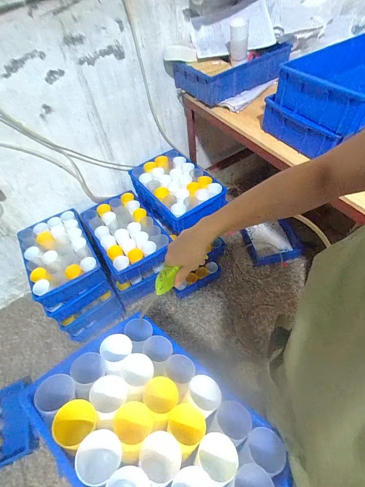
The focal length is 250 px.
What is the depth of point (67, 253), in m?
1.026
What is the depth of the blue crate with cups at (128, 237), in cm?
114.5
